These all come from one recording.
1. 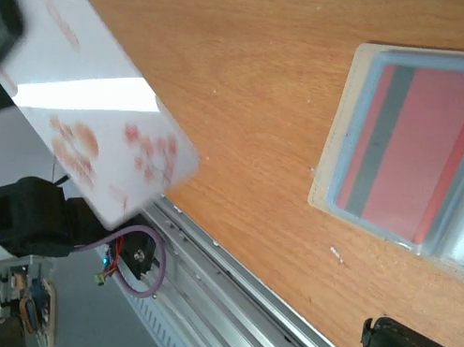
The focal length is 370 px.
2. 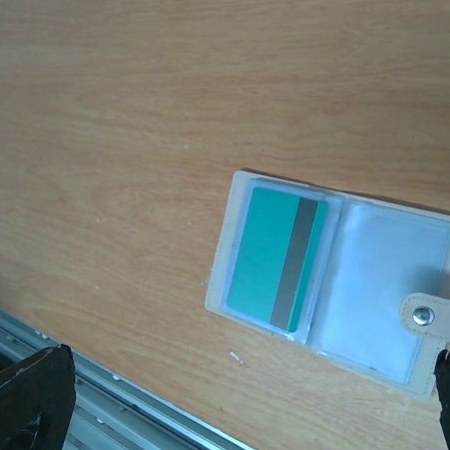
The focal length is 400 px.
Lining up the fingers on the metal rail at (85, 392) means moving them 0.16m left and 0.22m down.
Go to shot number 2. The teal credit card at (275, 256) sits 0.16m from the gripper's fingertips.
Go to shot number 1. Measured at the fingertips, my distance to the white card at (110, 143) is 0.06m.
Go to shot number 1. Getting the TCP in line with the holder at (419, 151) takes 0.12m right and 0.01m up.
